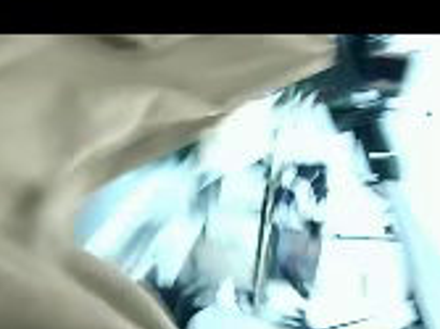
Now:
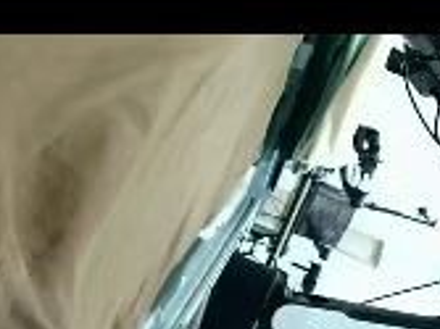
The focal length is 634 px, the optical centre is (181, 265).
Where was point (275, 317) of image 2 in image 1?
[194, 328]
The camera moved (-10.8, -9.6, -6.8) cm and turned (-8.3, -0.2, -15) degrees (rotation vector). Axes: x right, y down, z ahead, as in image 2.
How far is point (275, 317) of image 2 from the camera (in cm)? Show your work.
Same point in image 1: (194, 328)
Lens distortion: small
Corrected for the turn = (194, 328) rotated by (8.3, 0.2, 15) degrees = (191, 238)
Parallax in x = 191 - 275 = -84 px
Pixels from centre = 191 - 181 = 10 px
Depth = (focal length · move right - pixels from centre · move ahead) / parallax = (634 · (-10.8) - 10 · (-6.8)) / (-84) = (-6847.2 - (-68)) / (-84) = -6779.2 / (-84) = 80.7 cm
